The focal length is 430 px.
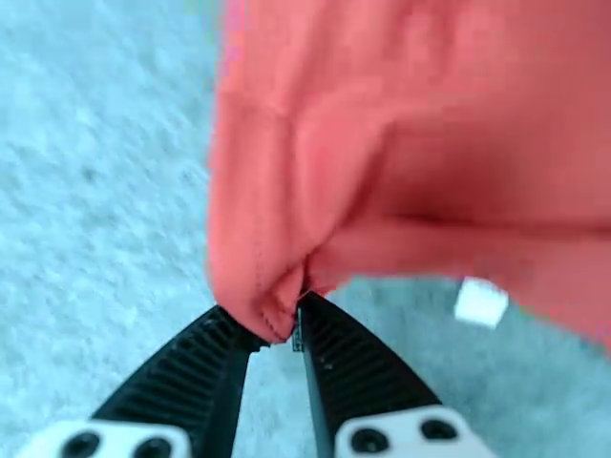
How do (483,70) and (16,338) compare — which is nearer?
(483,70)

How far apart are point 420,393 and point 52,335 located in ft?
0.455

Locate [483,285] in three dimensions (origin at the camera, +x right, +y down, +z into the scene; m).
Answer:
(0.061, 0.020, 0.142)

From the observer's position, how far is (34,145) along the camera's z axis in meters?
0.123

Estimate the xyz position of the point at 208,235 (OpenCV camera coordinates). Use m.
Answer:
(-0.026, 0.003, 0.132)

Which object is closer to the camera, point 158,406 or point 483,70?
point 158,406

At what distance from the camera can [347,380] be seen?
8.8 centimetres

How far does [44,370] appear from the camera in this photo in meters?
0.172

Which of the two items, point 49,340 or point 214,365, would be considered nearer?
point 214,365

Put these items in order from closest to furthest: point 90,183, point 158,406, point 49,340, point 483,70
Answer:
point 158,406, point 483,70, point 90,183, point 49,340

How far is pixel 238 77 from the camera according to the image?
0.109m

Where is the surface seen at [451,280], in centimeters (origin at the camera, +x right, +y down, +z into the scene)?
(5.1, 1.8, 14.3)

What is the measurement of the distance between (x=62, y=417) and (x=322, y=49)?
18.3 centimetres

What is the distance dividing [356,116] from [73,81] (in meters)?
0.074

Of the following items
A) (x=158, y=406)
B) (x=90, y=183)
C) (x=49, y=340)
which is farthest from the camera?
(x=49, y=340)

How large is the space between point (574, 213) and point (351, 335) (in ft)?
0.238

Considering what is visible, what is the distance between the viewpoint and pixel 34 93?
0.380 feet

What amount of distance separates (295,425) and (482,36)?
0.521 ft

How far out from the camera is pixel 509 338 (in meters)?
0.156

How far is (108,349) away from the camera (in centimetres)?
16.6

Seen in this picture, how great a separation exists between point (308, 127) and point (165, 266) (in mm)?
68

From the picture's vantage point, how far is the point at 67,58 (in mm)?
111

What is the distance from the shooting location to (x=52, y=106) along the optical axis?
118 mm
